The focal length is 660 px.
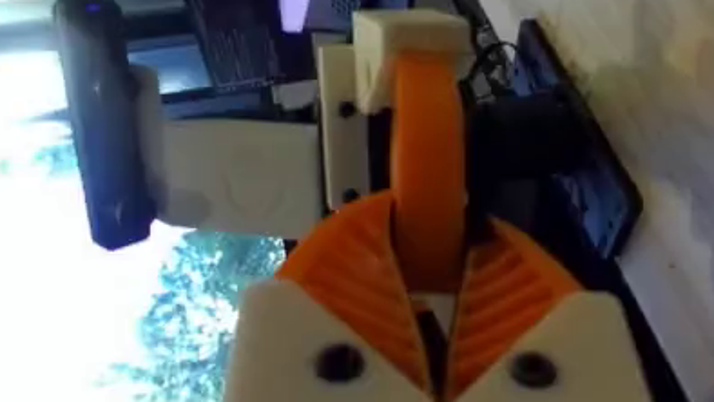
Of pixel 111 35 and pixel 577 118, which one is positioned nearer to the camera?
pixel 111 35

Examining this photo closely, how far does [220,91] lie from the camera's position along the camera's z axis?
2318mm

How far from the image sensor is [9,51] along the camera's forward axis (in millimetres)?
3241

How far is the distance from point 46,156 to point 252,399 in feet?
11.228

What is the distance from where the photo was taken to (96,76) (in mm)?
330

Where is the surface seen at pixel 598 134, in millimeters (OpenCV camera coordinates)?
(166, -45, 439)

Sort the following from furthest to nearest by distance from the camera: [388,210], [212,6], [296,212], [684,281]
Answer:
[212,6] → [684,281] → [296,212] → [388,210]

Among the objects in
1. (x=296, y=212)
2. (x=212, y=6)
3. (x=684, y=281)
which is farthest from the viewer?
(x=212, y=6)

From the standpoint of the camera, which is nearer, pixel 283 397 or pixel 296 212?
pixel 283 397

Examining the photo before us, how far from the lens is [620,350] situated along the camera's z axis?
0.455ft

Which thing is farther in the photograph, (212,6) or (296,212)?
(212,6)

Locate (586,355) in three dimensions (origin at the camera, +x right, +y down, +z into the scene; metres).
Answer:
(0.049, 0.033, 0.139)

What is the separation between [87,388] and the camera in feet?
8.590

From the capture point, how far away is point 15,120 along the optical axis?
3204 millimetres

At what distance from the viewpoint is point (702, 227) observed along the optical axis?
34.5cm

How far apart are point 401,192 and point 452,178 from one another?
0.048ft

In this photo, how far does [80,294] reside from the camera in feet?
9.349

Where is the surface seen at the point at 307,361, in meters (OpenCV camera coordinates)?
(-0.010, 0.034, 0.143)

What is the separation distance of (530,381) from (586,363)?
1.4 centimetres

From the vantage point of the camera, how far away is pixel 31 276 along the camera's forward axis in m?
2.886

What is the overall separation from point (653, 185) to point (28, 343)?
9.157 feet

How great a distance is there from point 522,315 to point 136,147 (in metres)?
0.239

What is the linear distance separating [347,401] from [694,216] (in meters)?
0.289
